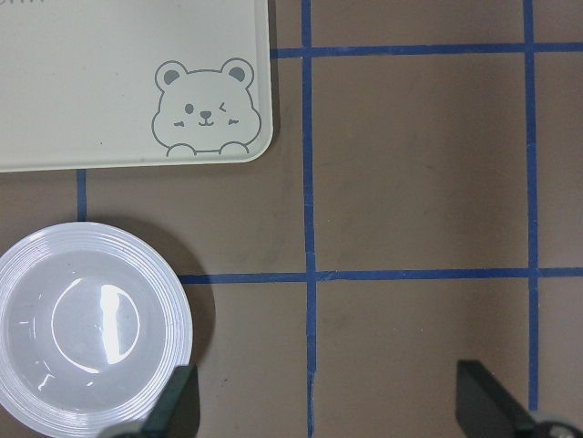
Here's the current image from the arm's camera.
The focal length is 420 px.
Prompt: what sideways move puts the gripper in line with the plate located at x=87, y=328 in centimetres? Return JSON. Use signs: + is right.
Response: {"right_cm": -23.2}

Prompt: Would the gripper still be short of the plate located at x=87, y=328 after advancing 20 cm in the direction it points? Return JSON.
Response: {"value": true}

